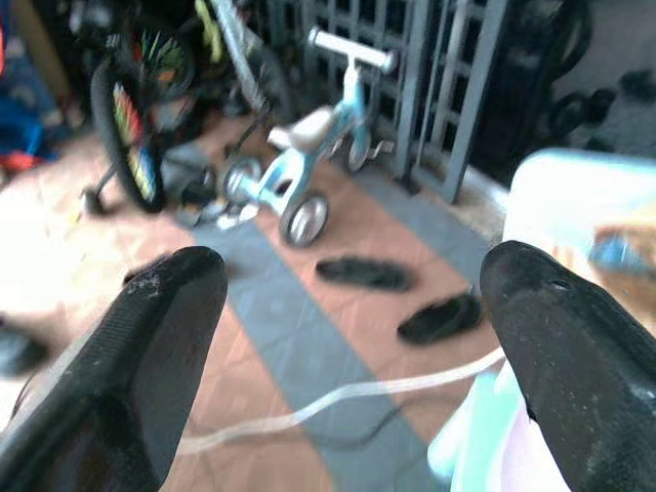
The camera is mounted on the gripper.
[request] What is the true 3D distance from the surface at (608, 217) to the surface at (618, 245)? Round it. Tell me briefly.
[reply] 0.04 meters or so.
[request] What is the true 3D distance from the surface at (445, 253) to the surface at (265, 446)? Round it. Tell me briefly.
[reply] 0.70 meters or so.
[request] What is the true 3D distance from the surface at (187, 207) to the surface at (557, 289)? Round it. Tell me briefly.
[reply] 1.35 meters or so.
[request] 2 meters: is the surface at (265, 446) farther than that from the camera? Return a boolean.
[reply] false
[request] Give me the range from the camera to the surface at (557, 289). Round it. Tell me briefly.
[reply] Looks like 0.07 meters.
